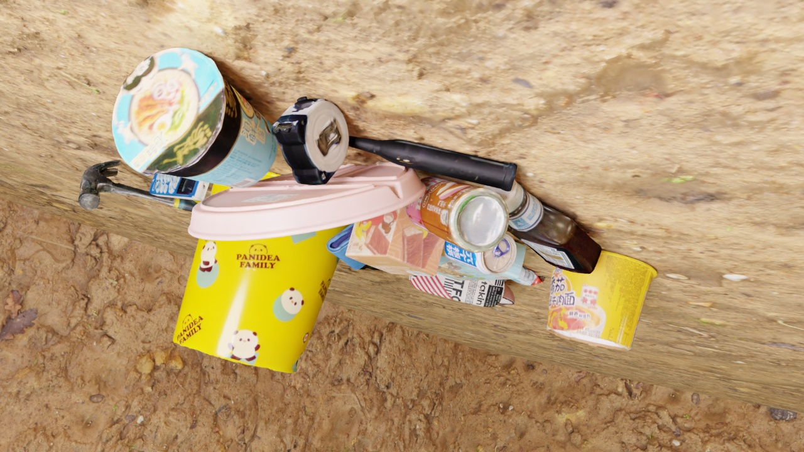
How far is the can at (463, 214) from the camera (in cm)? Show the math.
Edge pixels: (422, 181), (508, 222)
True size across the view: about 9.3 cm
Size in the image = sqrt((508 - 422)^2 + (222 - 181)^2) = 95 px
Focal length: about 580 px
Distance from the camera = focal length * true size / size in the image = 580 * 9.3 / 95 = 56.8 cm
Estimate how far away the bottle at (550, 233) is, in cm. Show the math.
Edge pixels: (486, 187), (591, 271)
True size across the view: about 14.5 cm
Size in the image = sqrt((591 - 486)^2 + (271 - 187)^2) = 134 px
Distance from the camera = focal length * true size / size in the image = 580 * 14.5 / 134 = 62.8 cm
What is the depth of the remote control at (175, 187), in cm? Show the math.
Edge pixels: (151, 183), (206, 193)
True size across the view: about 8.8 cm
Size in the image = sqrt((206 - 151)^2 + (193 - 183)^2) = 56 px
Distance from the camera = focal length * true size / size in the image = 580 * 8.8 / 56 = 91.1 cm
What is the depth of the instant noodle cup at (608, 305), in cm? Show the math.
Edge pixels: (551, 281), (643, 305)
True size across the view: about 12.8 cm
Size in the image = sqrt((643 - 551)^2 + (305 - 281)^2) = 95 px
Distance from the camera = focal length * true size / size in the image = 580 * 12.8 / 95 = 78.1 cm
